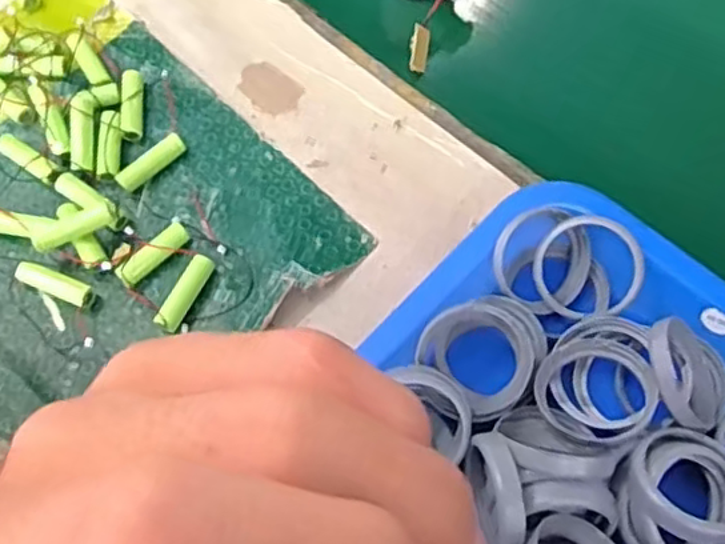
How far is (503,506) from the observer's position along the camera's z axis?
13.72 inches

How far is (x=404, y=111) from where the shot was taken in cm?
51.6

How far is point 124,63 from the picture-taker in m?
0.538

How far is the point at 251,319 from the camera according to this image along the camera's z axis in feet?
1.492

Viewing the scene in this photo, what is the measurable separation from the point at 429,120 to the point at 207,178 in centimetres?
15.2

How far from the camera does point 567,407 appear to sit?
41.0cm

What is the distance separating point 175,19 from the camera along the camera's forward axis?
555 millimetres

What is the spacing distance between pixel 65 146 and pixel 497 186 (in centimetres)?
28.5

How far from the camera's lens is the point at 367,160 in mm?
501

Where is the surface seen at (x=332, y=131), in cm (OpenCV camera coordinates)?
(-2.0, -9.4, 51.2)

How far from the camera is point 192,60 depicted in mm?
540

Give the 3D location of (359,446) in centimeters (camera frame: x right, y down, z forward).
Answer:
(0.0, 2.1, 9.4)

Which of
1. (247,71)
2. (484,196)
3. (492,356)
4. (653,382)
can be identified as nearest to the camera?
(653,382)

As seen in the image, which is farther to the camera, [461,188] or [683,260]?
[461,188]

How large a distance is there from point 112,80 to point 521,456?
370mm

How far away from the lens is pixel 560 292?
17.53 inches

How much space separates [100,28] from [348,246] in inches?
9.79

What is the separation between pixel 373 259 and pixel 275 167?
94mm

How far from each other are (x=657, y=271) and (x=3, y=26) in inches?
18.19

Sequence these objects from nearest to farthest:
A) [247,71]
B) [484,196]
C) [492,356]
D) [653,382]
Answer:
1. [653,382]
2. [492,356]
3. [484,196]
4. [247,71]

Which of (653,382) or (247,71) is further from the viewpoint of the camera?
(247,71)

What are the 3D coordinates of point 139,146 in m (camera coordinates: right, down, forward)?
(-0.150, -0.085, 0.515)

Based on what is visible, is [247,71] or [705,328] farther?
[247,71]
